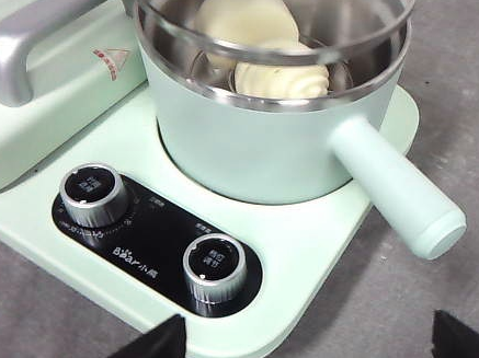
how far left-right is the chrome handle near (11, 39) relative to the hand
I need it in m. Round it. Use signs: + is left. 0.16
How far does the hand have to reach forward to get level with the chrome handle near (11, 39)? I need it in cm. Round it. 18
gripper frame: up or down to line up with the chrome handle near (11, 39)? up
